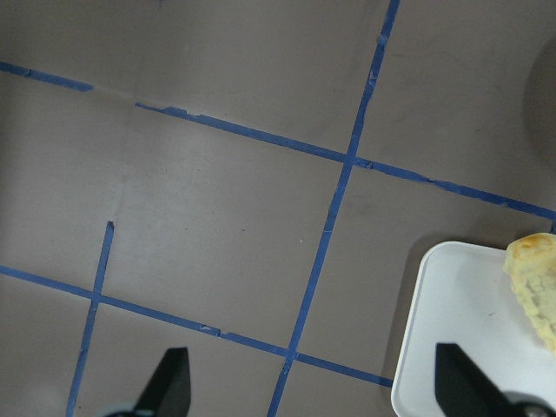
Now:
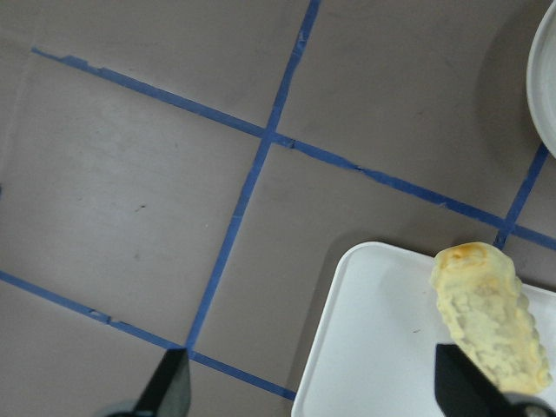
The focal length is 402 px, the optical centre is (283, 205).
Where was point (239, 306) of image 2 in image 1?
[334, 308]
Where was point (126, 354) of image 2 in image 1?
[235, 362]
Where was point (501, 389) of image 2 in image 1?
out of view
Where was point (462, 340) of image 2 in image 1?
[537, 315]
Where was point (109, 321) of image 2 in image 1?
[219, 334]
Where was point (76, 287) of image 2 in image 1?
[187, 306]
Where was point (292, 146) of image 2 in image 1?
[371, 167]
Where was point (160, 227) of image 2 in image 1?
[259, 246]
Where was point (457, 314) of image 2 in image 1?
[532, 295]
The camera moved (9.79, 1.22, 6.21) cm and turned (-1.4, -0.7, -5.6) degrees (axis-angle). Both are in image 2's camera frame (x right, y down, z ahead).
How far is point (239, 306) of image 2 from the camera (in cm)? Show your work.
Same point in image 1: (334, 308)
Lens distortion: small
Without the rotation = (334, 308) rotated by (1.4, 0.7, 5.6) degrees = (329, 302)
Parallax in x = 329 − 239 = 90 px
Pixels from centre = 329 − 283 = 46 px
Depth = (focal length × move right − pixels from centre × move ahead) ÷ parallax = (402 × 9.79 − 46 × 6.21) ÷ 90 = (3935.58 − 285.66) ÷ 90 = 3649.92 ÷ 90 = 40.6 cm
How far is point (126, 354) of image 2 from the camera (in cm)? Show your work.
Same point in image 1: (235, 362)
Lens distortion: small
Without the rotation = (235, 362) rotated by (1.4, 0.7, 5.6) degrees = (226, 345)
Parallax in x = 226 − 126 = 100 px
Pixels from centre = 226 − 283 = -57 px
Depth = (focal length × move right − pixels from centre × move ahead) ÷ parallax = (402 × 9.79 − (-57) × 6.21) ÷ 100 = (3935.58 − (-353.97)) ÷ 100 = 4289.55 ÷ 100 = 42.9 cm
